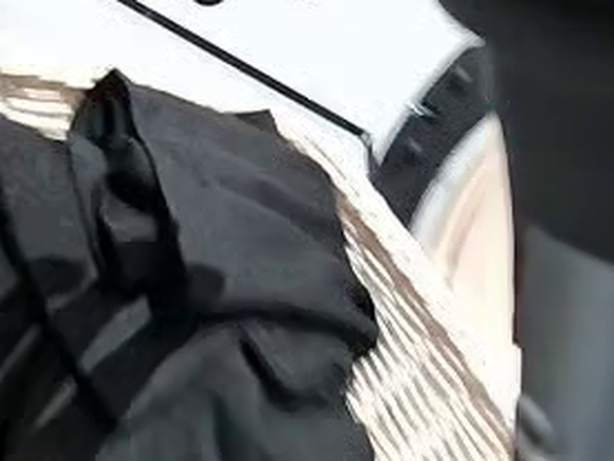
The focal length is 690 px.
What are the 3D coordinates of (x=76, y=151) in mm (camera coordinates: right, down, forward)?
(-99, -34, 287)

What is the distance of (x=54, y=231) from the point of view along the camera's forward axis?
0.864 feet

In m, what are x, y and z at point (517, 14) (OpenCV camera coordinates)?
(0.018, -0.019, 0.062)

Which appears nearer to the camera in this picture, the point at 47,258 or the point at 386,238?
the point at 47,258

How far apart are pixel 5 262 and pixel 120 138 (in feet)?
0.247

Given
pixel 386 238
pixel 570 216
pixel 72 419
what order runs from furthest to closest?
pixel 386 238 > pixel 72 419 > pixel 570 216

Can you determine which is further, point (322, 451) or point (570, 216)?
point (322, 451)

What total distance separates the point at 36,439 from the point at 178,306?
0.074 meters

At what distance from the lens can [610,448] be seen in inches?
3.41

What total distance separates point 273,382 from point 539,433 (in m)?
0.206

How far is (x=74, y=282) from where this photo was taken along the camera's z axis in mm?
260

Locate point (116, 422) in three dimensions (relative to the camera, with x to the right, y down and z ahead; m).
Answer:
(-0.067, 0.067, 0.243)

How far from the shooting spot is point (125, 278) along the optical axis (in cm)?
27.3

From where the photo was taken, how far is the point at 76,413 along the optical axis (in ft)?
0.782

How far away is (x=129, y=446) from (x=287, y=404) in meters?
0.072

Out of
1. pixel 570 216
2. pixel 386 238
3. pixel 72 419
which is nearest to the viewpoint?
pixel 570 216

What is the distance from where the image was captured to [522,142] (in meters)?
0.071

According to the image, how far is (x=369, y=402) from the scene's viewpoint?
1.140 ft

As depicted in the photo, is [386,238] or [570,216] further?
[386,238]

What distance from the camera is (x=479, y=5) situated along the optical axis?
6.5cm

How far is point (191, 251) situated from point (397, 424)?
0.133 meters

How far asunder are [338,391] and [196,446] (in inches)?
3.19

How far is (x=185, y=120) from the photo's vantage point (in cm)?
31.6
